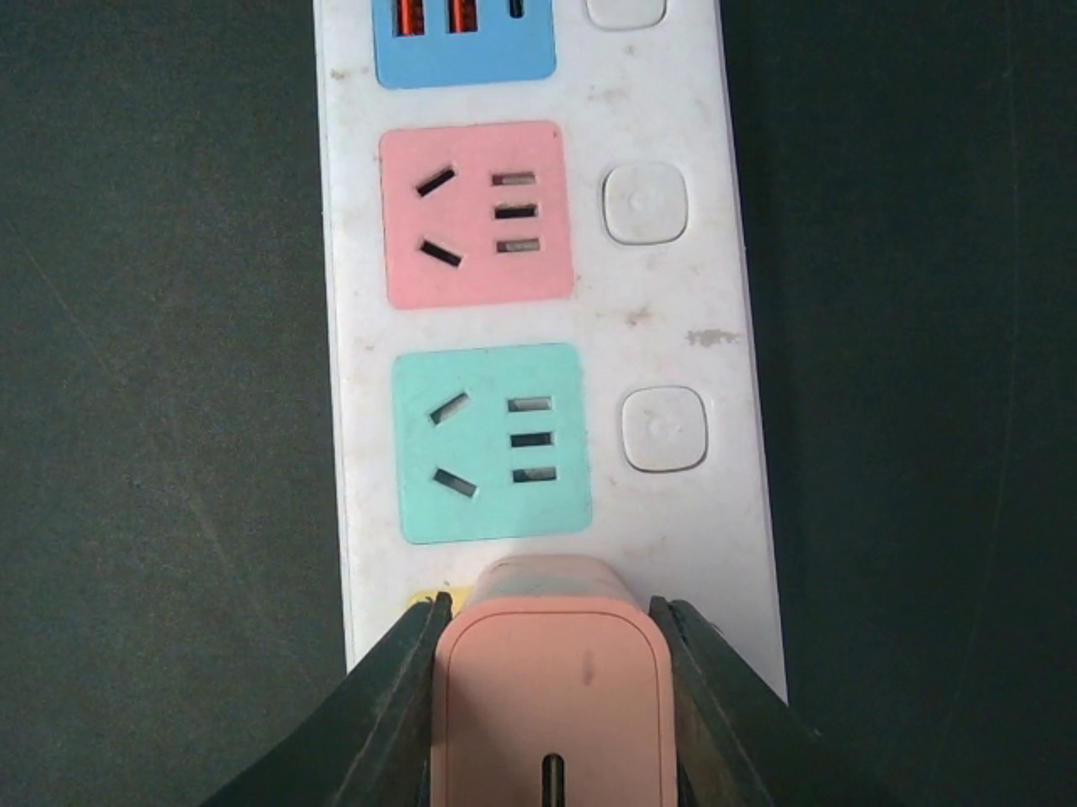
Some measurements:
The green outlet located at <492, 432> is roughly 3.4 cm across.
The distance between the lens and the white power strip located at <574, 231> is 12.2 cm.
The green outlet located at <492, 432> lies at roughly 12.0 cm from the camera.
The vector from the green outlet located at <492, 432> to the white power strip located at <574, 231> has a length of 4.0 cm.
